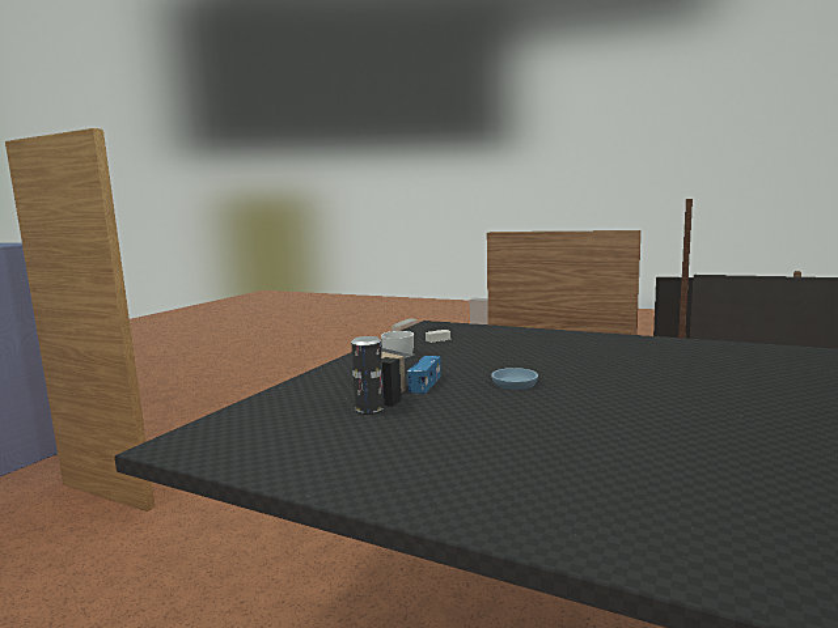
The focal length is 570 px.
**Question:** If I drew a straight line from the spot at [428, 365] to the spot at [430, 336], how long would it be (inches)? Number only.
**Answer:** 14.8

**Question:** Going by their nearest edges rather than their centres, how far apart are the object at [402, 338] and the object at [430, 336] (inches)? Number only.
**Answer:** 4.6

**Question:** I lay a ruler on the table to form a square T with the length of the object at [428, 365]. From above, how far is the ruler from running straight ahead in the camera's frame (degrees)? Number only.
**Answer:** 72

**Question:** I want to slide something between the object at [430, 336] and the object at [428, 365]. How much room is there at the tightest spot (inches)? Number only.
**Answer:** 11.6

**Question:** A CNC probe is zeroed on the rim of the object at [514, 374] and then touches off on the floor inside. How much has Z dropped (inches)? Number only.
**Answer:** 0.6

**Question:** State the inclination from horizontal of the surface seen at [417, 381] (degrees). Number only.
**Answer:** 90

